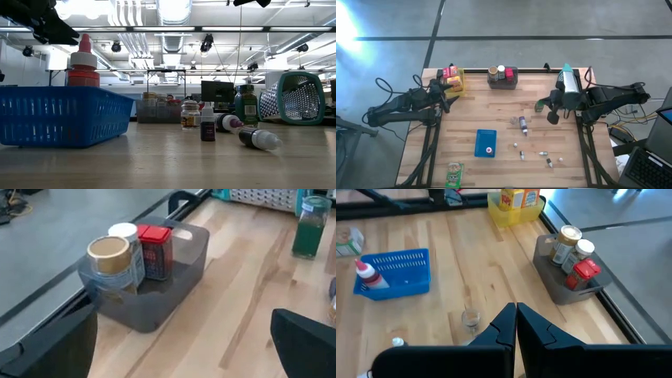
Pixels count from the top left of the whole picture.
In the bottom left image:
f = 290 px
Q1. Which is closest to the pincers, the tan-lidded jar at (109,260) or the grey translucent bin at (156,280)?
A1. Pretty sure it's the tan-lidded jar.

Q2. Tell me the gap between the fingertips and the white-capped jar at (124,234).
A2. Distance is 11.5 inches.

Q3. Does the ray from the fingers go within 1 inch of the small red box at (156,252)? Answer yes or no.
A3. No

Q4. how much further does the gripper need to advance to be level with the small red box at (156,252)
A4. 12.0 inches along the approach axis.

